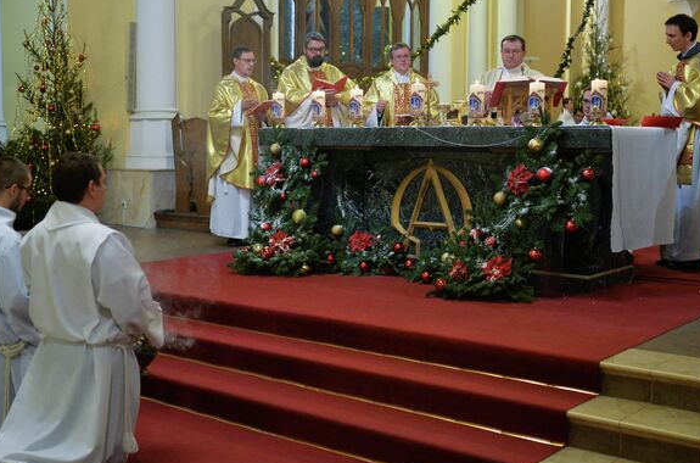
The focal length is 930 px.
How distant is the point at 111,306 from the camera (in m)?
3.73

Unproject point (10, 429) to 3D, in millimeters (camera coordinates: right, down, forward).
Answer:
(-1411, 822, 3826)

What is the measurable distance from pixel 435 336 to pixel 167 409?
1.51 m

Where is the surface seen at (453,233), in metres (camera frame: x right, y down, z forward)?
(0.71, 0.01, 6.35)

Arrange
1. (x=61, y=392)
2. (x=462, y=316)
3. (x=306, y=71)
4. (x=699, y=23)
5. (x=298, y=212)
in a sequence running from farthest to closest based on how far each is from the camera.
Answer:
(x=699, y=23) > (x=306, y=71) > (x=298, y=212) > (x=462, y=316) > (x=61, y=392)

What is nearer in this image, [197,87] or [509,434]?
[509,434]

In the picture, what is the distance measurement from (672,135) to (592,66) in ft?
25.0

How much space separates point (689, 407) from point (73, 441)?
8.62ft

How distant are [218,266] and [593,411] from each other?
158 inches

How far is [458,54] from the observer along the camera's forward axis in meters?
14.8

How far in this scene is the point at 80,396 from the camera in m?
3.80

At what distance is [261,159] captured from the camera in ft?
24.5

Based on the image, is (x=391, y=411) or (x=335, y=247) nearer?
(x=391, y=411)

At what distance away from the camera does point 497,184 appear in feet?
20.3

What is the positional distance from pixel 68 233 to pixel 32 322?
2.10ft

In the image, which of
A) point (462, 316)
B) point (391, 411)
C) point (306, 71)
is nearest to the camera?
point (391, 411)

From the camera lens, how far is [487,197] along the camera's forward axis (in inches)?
251

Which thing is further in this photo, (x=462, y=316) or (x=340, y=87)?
(x=340, y=87)

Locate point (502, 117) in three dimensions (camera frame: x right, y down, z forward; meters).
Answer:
(1.08, -0.81, 6.60)

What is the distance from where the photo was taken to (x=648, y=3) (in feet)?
46.9

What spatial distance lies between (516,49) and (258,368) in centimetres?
380

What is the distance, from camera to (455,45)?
48.5ft

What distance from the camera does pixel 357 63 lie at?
41.6 feet
